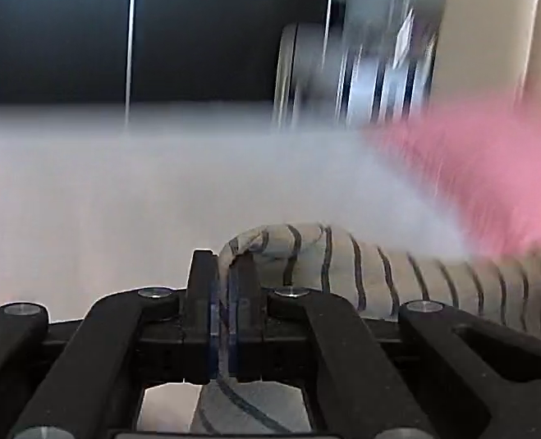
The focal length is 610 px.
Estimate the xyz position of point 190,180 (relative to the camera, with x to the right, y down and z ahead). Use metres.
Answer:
(-0.180, -0.087, 1.358)

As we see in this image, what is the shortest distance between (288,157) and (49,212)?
0.644 m

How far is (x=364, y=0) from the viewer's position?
2.559 m

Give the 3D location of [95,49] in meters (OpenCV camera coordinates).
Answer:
(-0.711, -0.680, 2.336)

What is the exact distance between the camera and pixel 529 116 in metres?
1.462

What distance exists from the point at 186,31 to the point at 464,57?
116.5 cm

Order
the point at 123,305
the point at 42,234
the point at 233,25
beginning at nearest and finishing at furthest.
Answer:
1. the point at 123,305
2. the point at 42,234
3. the point at 233,25

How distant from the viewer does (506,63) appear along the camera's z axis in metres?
1.691

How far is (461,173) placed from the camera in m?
1.344

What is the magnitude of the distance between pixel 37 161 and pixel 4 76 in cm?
111.7

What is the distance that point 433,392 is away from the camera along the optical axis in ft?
0.275

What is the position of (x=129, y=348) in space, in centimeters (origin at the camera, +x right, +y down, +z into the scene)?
(-2.0, 1.9, 8.6)

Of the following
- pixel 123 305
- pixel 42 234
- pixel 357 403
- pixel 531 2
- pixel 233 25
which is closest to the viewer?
pixel 357 403

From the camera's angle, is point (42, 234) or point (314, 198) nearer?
point (42, 234)

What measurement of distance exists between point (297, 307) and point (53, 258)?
0.968 m

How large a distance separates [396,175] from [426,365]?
1447mm

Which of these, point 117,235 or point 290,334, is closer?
point 290,334

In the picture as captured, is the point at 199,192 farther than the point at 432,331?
Yes

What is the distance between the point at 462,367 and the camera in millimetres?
78

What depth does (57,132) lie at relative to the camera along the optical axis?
5.015 feet

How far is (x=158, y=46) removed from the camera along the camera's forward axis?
2422 mm

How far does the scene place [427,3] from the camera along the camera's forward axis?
216.4 centimetres

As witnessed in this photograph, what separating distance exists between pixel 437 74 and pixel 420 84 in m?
0.069
